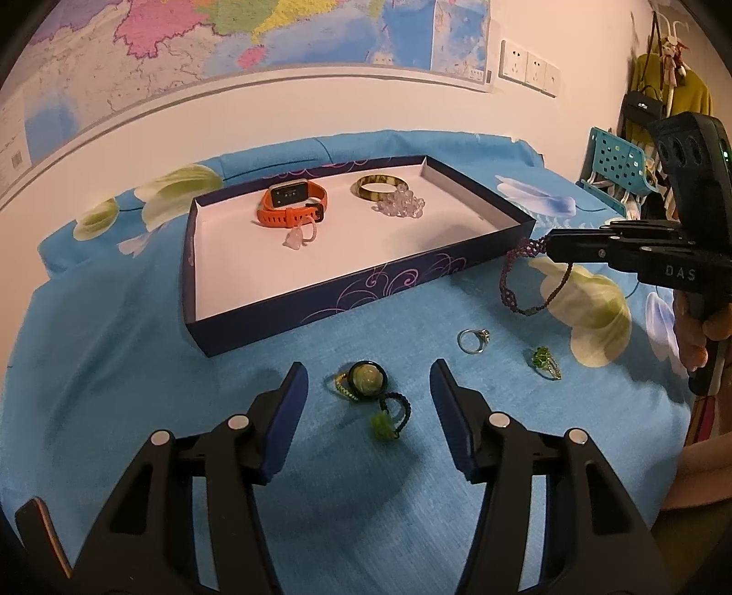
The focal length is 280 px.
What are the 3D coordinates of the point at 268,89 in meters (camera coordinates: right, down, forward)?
(-0.129, -0.265, 0.276)

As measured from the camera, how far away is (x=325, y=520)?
94mm

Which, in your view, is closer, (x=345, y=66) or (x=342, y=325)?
(x=342, y=325)

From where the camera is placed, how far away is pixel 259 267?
8.20 inches

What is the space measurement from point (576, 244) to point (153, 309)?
30.1 centimetres

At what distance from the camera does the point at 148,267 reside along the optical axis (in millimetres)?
204

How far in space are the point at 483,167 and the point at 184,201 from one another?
0.463 meters

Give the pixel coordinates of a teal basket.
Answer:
[613,160]

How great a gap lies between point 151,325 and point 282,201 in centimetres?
18.1

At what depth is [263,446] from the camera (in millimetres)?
68

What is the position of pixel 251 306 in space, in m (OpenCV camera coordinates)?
(-0.063, 0.006, 0.142)

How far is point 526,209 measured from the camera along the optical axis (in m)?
0.315

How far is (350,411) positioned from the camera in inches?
5.32

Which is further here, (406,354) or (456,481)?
(406,354)

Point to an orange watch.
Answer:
(293, 206)

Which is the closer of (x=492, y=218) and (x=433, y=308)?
(x=433, y=308)

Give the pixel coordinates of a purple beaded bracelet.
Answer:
[517,284]

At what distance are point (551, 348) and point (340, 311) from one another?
5.88 inches

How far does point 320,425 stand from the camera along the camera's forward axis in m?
0.128

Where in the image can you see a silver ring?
(474, 341)

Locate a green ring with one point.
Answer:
(545,362)

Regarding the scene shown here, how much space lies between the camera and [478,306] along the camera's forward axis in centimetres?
19.1

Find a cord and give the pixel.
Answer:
(407, 409)
